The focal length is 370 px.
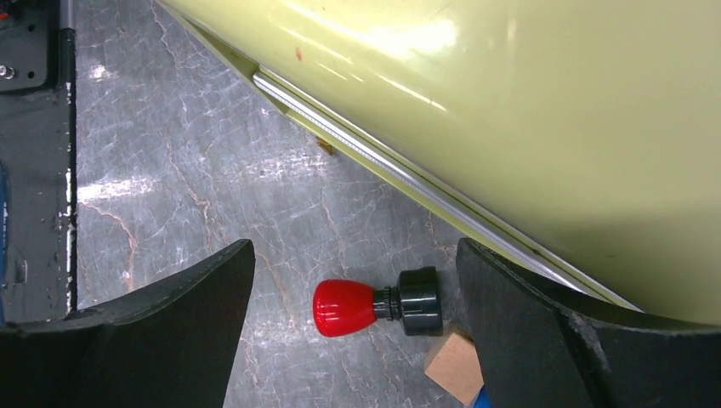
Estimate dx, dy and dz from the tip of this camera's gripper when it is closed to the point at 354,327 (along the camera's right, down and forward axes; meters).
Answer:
(-0.001, 0.057, 0.072)

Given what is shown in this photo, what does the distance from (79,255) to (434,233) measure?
27.2 cm

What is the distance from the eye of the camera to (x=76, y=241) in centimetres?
28.6

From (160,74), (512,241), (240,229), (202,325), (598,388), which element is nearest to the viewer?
(598,388)

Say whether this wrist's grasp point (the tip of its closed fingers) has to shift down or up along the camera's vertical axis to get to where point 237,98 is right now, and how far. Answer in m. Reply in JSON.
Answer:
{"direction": "up", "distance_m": 0.097}

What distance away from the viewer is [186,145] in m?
0.278

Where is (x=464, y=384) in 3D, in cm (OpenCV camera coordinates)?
(6.0, 10.1, 20.6)

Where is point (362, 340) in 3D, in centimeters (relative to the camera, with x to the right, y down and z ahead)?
(0.3, 9.1, 24.6)

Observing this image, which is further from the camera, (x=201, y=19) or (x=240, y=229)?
(x=240, y=229)

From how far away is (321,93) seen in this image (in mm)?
103

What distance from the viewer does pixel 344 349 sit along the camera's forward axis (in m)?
0.247

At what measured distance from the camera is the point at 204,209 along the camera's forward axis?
27.1 cm

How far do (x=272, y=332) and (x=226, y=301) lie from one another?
5.96 inches

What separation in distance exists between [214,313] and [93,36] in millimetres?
312

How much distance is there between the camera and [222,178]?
0.271 meters

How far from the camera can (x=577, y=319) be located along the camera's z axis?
69mm

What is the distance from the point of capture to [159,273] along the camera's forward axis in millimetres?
273

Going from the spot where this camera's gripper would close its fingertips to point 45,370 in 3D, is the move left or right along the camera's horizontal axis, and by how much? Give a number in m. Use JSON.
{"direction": "left", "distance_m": 0.043}

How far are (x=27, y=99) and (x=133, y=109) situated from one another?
98mm

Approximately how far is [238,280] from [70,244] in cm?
24.3

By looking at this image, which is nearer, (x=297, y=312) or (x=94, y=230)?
(x=297, y=312)

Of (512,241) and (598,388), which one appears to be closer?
(598,388)

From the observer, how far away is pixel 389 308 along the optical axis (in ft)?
0.714

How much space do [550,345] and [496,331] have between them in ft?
0.099

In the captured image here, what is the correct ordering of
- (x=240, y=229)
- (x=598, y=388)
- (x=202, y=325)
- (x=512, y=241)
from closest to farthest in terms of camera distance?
1. (x=598, y=388)
2. (x=202, y=325)
3. (x=512, y=241)
4. (x=240, y=229)

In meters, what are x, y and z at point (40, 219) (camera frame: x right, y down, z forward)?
(-0.254, 0.012, 0.290)

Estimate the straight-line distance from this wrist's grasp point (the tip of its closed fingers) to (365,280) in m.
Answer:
0.105
